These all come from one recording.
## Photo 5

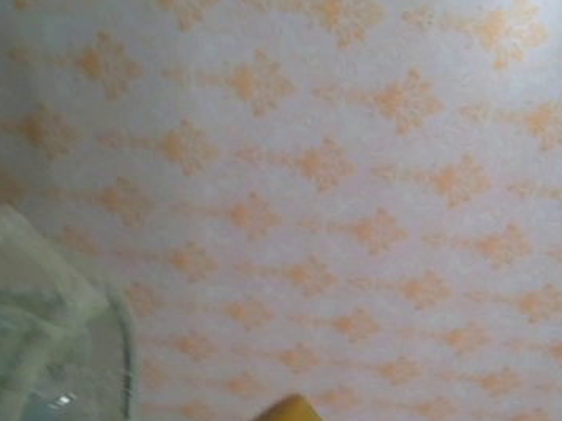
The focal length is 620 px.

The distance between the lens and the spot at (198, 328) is 28.4 in.
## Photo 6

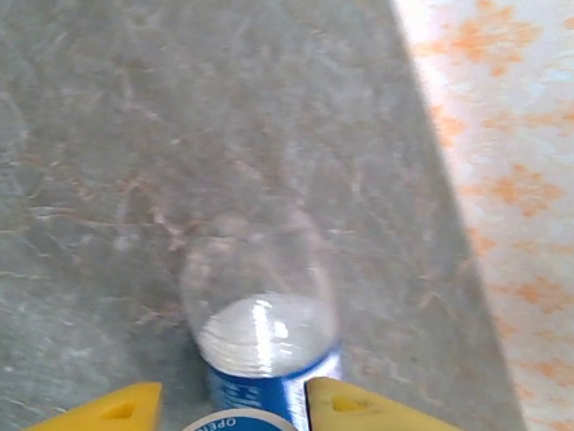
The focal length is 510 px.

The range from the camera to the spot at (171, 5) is 7.7 in.
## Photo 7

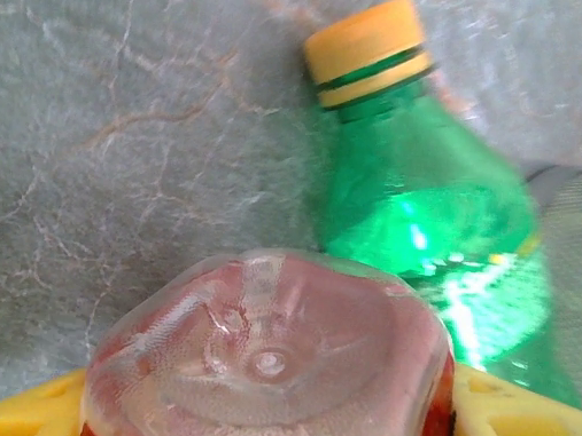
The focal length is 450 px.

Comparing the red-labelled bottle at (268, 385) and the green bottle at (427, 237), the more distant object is the green bottle.
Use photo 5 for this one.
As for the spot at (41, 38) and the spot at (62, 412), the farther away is the spot at (41, 38).
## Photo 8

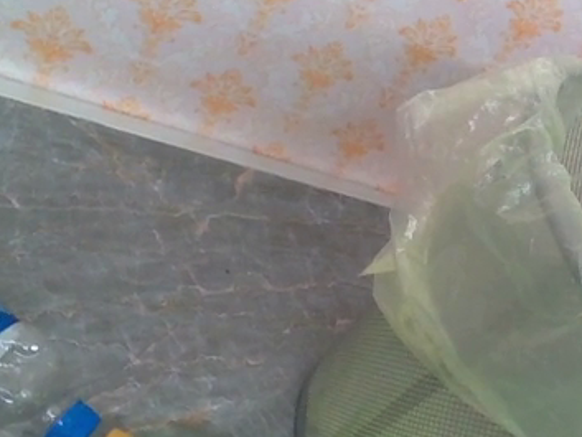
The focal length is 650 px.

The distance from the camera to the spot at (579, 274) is 9.0 in.
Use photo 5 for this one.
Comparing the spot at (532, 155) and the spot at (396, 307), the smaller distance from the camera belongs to the spot at (532, 155).
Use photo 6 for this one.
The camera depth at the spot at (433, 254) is 15.9 in.
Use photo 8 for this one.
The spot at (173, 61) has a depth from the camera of 22.5 in.
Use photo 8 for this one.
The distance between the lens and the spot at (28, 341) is 14.5 in.
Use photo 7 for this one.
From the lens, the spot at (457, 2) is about 6.9 in away.
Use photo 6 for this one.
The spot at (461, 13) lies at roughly 14.0 in from the camera.
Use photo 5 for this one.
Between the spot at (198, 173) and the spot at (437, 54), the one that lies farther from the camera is the spot at (198, 173).
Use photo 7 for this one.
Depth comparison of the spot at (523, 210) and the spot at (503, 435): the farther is the spot at (523, 210).
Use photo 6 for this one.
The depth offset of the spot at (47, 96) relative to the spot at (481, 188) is -11.9 in.
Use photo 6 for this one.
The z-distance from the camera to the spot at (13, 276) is 6.1 in.
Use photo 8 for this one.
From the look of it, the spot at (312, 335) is 20.5 in from the camera.
